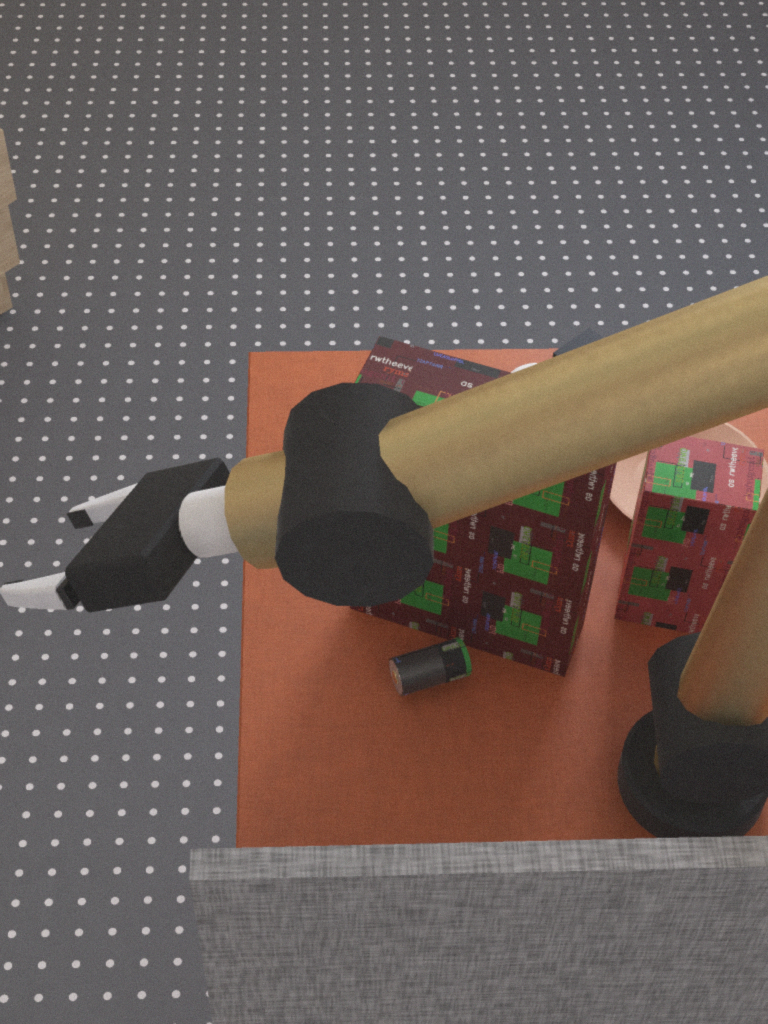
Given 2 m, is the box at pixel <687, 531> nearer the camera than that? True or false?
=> true
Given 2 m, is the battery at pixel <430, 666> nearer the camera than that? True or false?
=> true
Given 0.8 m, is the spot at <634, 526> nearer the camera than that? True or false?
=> false
